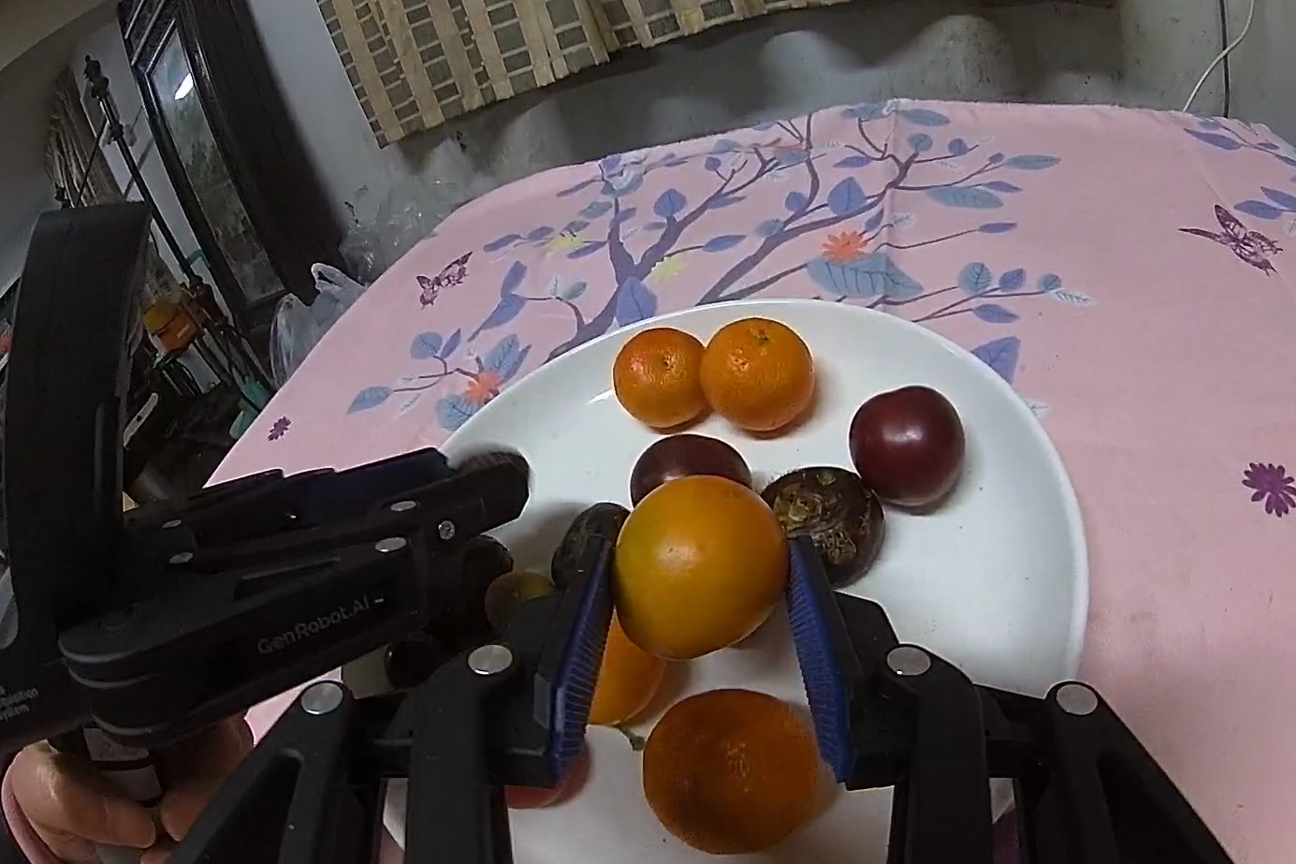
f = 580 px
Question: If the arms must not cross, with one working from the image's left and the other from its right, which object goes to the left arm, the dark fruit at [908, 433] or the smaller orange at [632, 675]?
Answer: the smaller orange

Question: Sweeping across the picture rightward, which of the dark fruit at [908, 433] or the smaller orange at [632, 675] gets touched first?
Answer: the smaller orange

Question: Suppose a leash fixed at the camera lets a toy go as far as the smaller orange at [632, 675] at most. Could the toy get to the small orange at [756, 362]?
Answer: no

